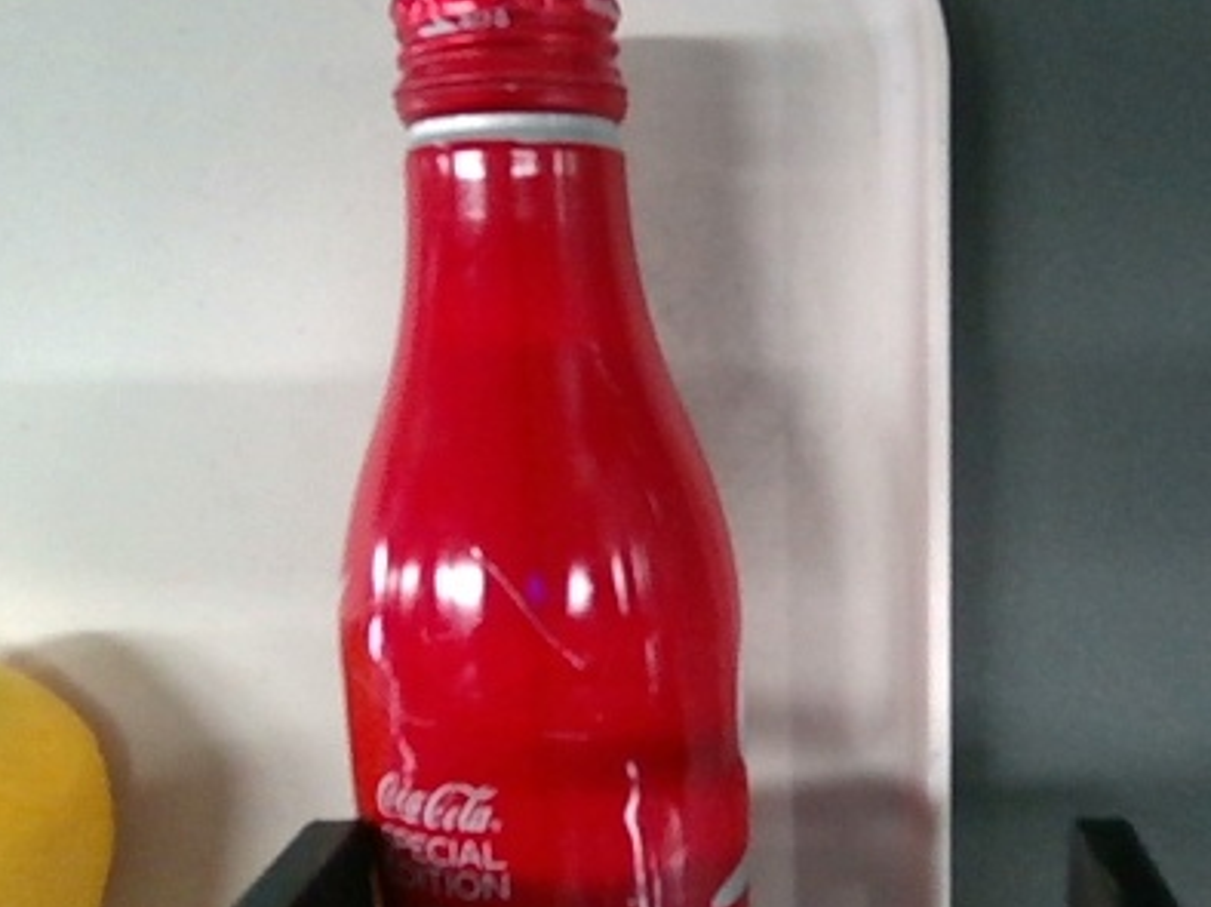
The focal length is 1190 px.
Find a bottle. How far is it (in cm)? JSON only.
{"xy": [557, 681], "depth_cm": 13.1}
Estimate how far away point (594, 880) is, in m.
0.13
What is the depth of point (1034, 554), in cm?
18.5
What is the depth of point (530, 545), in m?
0.13
